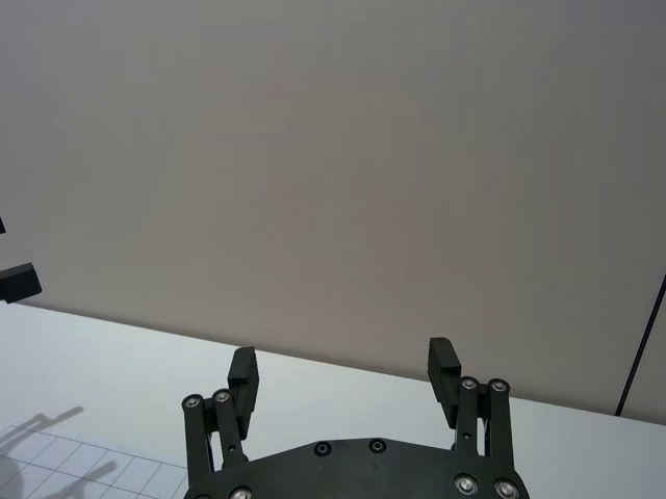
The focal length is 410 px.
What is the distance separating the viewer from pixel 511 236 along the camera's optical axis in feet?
1.15

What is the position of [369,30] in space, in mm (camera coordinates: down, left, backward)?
(-170, -30, -315)

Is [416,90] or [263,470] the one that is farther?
[416,90]

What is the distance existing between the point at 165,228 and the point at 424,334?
0.975 ft

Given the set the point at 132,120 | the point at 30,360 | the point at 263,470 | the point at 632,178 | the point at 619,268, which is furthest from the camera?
the point at 30,360

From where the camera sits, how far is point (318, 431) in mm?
370

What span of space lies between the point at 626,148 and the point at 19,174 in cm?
60.4

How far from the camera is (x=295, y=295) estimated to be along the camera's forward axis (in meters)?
0.44

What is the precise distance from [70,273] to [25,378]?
141mm

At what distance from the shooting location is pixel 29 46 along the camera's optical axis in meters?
0.40

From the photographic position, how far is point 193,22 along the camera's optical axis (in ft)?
1.14

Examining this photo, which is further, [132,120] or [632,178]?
[132,120]

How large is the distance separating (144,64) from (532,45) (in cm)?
32.9

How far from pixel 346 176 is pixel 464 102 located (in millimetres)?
115

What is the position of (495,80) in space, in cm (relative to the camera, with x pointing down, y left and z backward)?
(-12.8, -12.4, -30.7)

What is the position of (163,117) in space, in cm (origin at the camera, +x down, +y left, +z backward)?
(-12.7, 16.1, -39.2)

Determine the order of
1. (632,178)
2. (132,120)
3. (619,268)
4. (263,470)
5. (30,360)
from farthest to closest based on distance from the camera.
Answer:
(30,360) → (132,120) → (619,268) → (632,178) → (263,470)

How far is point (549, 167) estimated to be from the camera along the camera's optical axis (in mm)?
321

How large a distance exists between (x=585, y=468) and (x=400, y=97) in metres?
0.34

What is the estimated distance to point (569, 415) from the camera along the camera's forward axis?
387 millimetres

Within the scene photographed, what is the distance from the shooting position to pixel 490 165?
1.091 ft

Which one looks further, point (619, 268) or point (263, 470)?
point (619, 268)

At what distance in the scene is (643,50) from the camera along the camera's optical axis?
0.905ft
